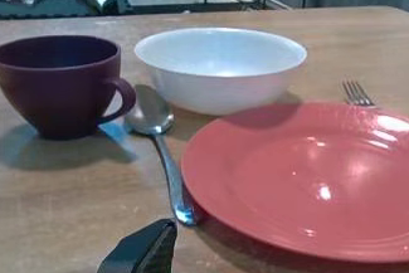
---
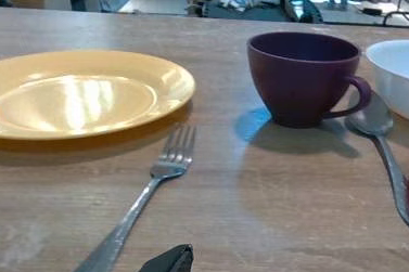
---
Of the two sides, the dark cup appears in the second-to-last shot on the left.
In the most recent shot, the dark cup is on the right.
